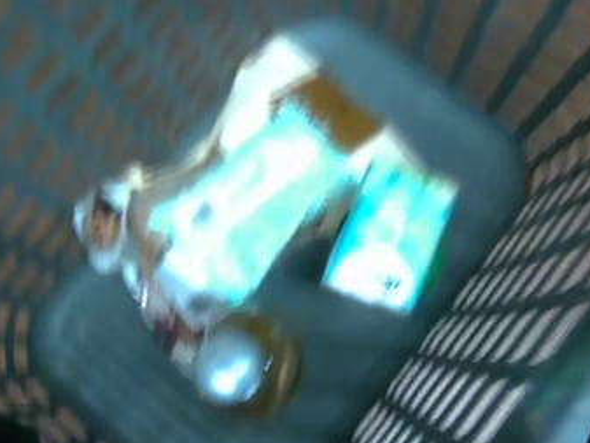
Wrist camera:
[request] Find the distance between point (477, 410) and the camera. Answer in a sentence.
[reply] The picture puts point (477, 410) at a depth of 21.5 cm.
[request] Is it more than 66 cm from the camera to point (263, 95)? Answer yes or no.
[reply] no
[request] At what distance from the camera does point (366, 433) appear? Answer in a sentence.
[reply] Relative to the camera, point (366, 433) sits at a depth of 34.2 cm.
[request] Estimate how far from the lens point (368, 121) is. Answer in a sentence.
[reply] The camera sees point (368, 121) at a depth of 43.5 cm.
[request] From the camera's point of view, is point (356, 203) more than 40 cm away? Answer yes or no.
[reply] no
